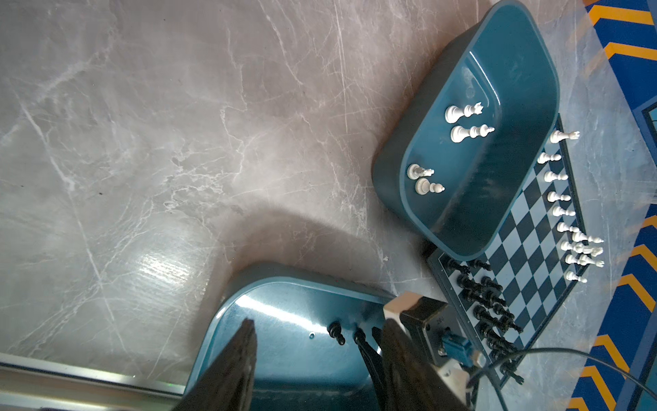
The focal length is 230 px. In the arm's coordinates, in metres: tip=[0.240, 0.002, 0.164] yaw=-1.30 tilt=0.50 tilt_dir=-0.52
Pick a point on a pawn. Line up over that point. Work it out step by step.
Pawn: at (557, 156)
Spot straight below the gripper: (263, 236)
Offset right in the picture ~ 0.419 m
Offset up in the picture ~ 0.083 m
Picture right, in the arm's axes = (cos(yaw), sin(yaw)) = (cos(-1.30), sin(-1.30)) = (0.267, -0.964)
Picture up, in the arm's axes = (-sin(yaw), cos(yaw)) = (0.964, 0.267)
Move = offset right * picture right + offset up * picture up = 0.419 * (0.267, -0.964) + 0.083 * (0.964, 0.267) = (0.192, -0.382) m
New position = tip + move = (0.240, 0.002) + (0.192, -0.382) = (0.432, -0.380) m
Distance to move = sqrt(0.192**2 + (-0.382)**2) = 0.428 m
Already lined up (within 0.02 m)? 0.428 >= 0.02, so no
